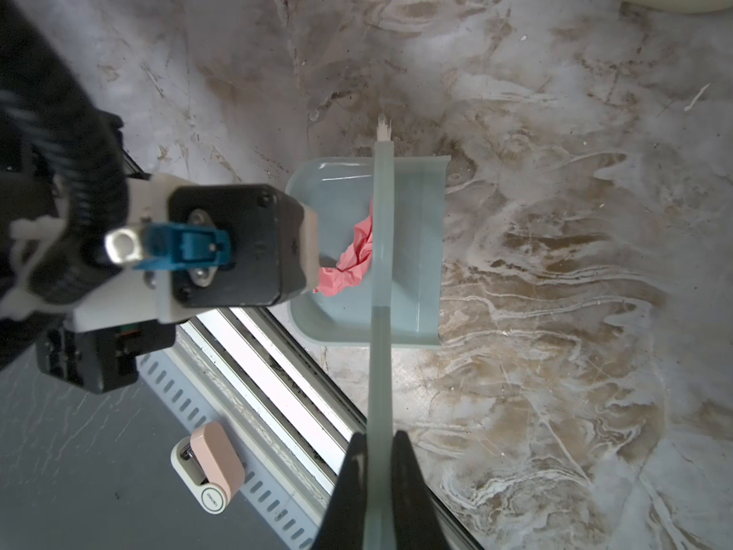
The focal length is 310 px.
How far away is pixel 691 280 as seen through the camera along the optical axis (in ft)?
0.637

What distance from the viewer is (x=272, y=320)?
27.1cm

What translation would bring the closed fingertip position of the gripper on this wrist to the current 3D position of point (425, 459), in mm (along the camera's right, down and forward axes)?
(46, 92, 159)

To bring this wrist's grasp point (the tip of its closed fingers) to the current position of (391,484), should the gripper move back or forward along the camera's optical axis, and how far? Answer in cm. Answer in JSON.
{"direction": "back", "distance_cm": 2.3}

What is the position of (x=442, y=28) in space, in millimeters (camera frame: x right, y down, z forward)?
(52, -158, 208)

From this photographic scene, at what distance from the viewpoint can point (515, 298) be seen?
8.70 inches

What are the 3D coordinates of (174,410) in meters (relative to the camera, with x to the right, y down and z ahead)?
(-0.182, 0.121, 0.302)

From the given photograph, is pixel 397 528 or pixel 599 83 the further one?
pixel 599 83

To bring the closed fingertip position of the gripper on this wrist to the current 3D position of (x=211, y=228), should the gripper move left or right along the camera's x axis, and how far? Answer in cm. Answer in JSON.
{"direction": "left", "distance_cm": 4.6}

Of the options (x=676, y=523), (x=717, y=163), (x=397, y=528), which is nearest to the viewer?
(x=397, y=528)

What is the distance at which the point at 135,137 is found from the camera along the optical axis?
275 mm

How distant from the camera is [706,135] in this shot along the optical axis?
18.2 centimetres

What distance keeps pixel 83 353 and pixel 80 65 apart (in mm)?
284

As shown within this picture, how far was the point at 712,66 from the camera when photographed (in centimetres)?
17.7

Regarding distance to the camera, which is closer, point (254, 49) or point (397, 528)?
point (397, 528)

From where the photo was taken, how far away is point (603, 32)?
0.188 metres

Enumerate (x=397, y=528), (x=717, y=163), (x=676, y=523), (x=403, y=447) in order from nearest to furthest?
(x=397, y=528) → (x=403, y=447) → (x=717, y=163) → (x=676, y=523)

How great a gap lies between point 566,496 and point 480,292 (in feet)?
0.533

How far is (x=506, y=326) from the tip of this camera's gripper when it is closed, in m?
0.166

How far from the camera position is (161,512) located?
32.4 centimetres

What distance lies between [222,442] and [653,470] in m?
0.342

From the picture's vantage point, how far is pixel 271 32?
23.6 centimetres

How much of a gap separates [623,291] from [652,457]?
0.381 feet

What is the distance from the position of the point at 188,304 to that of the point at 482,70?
0.222 metres

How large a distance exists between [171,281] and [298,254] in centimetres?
3.7

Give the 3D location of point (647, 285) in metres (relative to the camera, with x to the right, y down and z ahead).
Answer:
(0.190, 0.007, 0.200)
